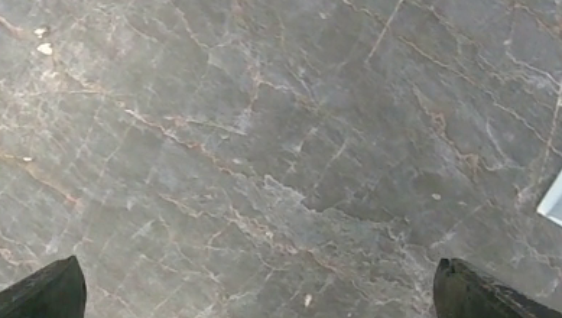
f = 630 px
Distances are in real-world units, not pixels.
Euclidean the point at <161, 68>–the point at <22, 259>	10.8 centimeters
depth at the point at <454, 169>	28.4 centimeters
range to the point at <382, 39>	27.9 centimeters
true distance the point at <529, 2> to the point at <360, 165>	10.2 centimeters
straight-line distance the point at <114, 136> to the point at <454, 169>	15.3 centimeters
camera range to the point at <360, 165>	28.2 centimeters
